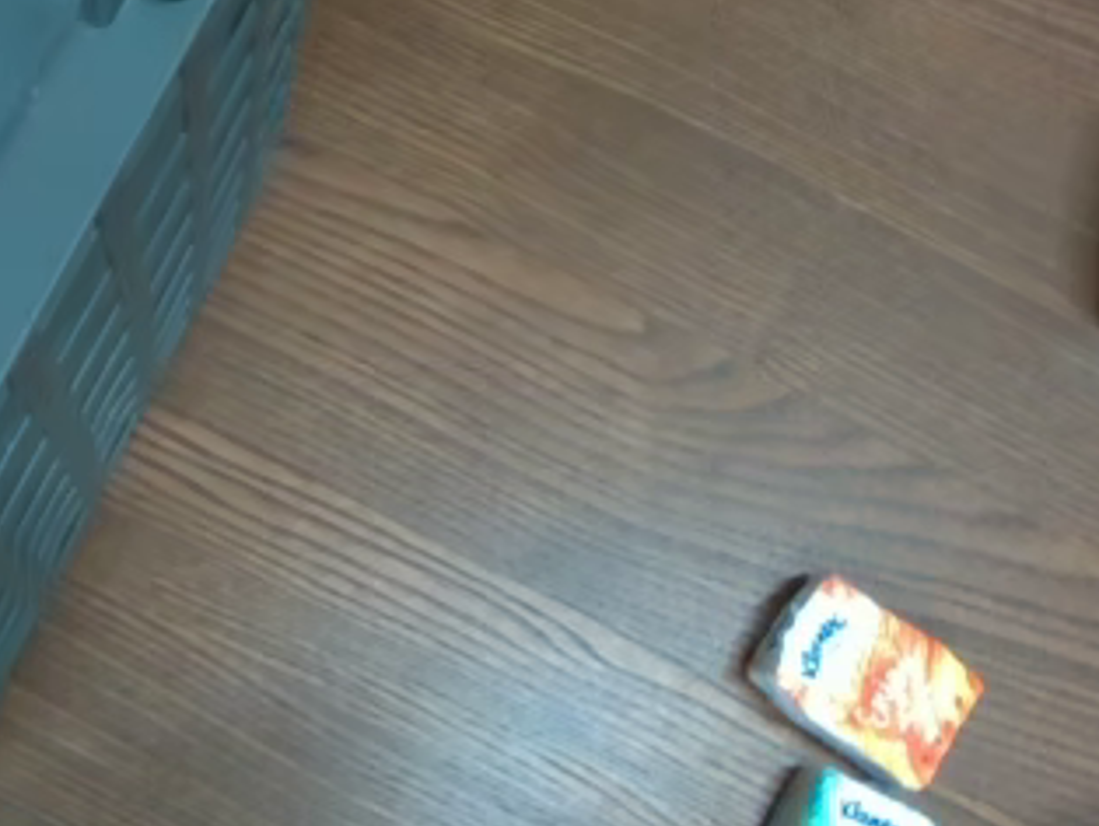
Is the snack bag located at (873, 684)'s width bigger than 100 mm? No.
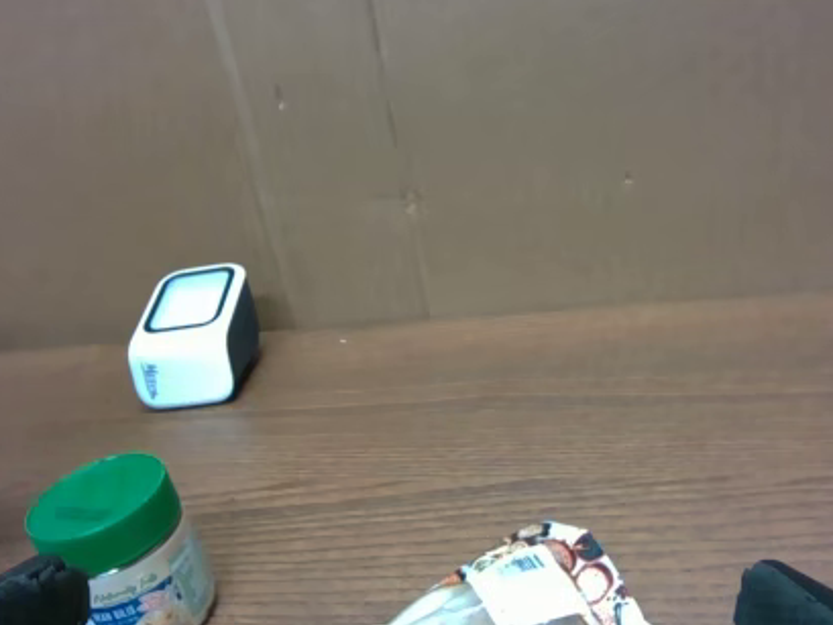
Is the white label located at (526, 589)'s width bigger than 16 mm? Yes.
